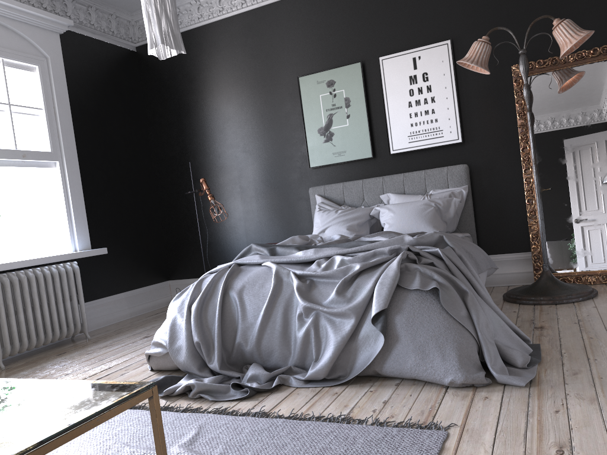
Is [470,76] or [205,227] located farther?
[205,227]

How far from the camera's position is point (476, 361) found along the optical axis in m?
2.79

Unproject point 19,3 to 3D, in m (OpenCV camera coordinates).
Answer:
(-2.83, -2.34, 5.24)

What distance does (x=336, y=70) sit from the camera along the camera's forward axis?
233 inches

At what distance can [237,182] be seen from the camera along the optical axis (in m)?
6.65

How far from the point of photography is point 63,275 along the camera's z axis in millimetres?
5239

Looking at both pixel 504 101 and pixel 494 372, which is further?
pixel 504 101

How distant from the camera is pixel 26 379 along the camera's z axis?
1821 mm

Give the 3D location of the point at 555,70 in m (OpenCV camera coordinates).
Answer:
(2.41, -1.61, 5.03)

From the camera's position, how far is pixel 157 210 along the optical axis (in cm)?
718

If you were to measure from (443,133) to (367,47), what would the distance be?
50.9 inches

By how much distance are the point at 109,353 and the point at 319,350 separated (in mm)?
2384

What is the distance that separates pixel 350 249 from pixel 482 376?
4.00 ft

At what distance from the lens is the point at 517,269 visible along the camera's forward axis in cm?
536

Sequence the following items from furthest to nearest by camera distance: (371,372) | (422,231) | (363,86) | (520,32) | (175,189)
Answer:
(175,189)
(363,86)
(520,32)
(422,231)
(371,372)

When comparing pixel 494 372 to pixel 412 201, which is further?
pixel 412 201

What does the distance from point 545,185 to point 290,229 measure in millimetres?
2854

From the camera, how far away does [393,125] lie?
571 cm

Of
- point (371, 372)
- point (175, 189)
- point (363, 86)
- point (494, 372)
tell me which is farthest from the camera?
point (175, 189)

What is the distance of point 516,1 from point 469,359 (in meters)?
3.98

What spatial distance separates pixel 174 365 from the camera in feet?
12.1

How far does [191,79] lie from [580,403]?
587cm

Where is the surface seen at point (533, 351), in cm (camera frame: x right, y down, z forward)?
(138, 68, 316)
